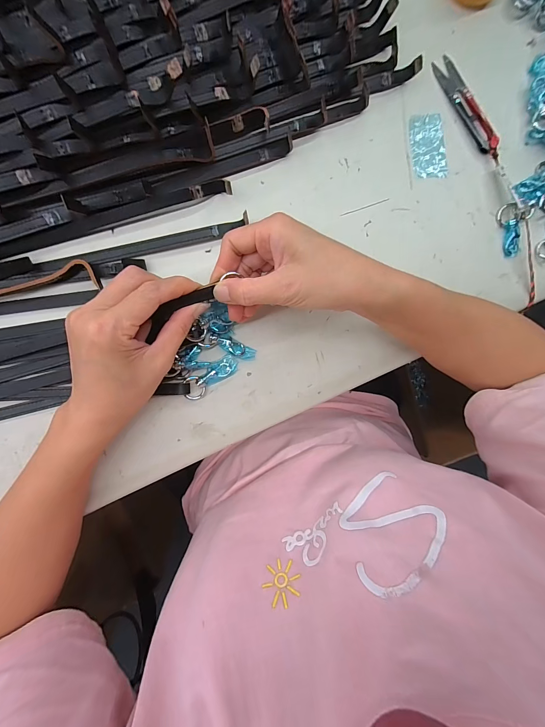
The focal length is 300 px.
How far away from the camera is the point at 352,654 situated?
0.181 meters

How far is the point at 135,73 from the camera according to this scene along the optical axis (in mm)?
246

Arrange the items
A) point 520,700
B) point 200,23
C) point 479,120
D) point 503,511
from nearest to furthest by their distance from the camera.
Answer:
point 520,700 → point 503,511 → point 200,23 → point 479,120

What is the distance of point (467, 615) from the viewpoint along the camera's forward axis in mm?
180

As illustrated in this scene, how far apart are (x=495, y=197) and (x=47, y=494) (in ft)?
1.663

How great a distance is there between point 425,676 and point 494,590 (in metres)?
0.062

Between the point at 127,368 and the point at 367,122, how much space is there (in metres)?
0.329

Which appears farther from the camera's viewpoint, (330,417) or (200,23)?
(330,417)

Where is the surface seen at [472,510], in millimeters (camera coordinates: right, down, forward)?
(146, 108, 226)

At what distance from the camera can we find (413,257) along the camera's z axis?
0.316 m

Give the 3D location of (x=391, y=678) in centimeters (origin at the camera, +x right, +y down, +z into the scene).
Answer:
(6.5, 17.2, 16.9)

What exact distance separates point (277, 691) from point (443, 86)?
1.725 feet

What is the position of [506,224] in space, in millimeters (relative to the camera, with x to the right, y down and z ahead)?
(250, -149, 324)

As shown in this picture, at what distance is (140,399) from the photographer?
0.235 meters

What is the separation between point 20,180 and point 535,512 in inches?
18.18

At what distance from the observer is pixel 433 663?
0.169 m

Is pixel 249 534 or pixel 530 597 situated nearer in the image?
pixel 530 597

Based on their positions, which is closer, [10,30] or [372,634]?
[372,634]

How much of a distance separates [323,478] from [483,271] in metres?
0.282

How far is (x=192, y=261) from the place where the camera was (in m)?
0.283

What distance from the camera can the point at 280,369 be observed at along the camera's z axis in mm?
303

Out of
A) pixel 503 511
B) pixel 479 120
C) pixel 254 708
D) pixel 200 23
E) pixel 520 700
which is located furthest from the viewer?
pixel 479 120

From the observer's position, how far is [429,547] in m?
0.211
